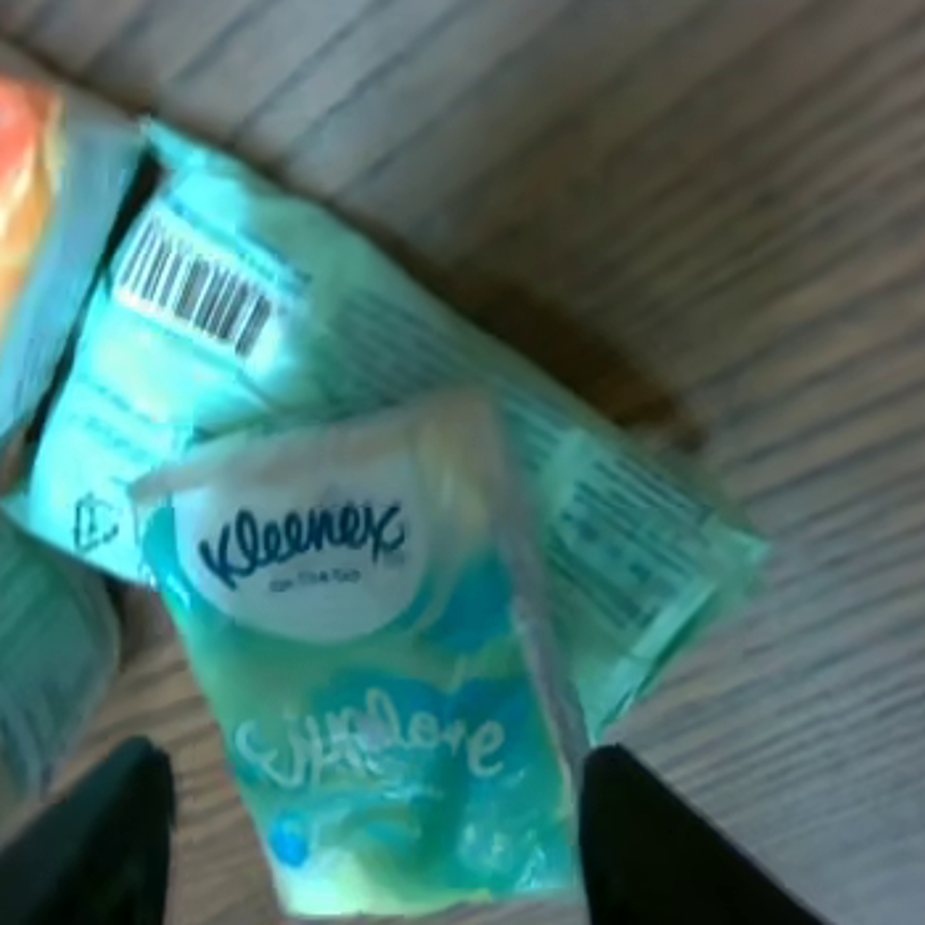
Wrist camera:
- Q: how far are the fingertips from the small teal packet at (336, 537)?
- It's 3.3 centimeters.
